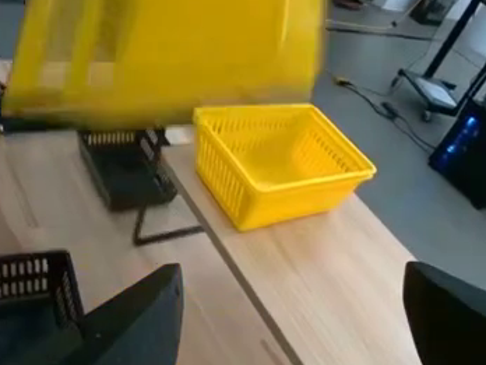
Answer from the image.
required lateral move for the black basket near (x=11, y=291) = Left
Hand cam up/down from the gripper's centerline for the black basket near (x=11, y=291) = Down
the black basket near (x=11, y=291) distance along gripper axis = 11.3 inches
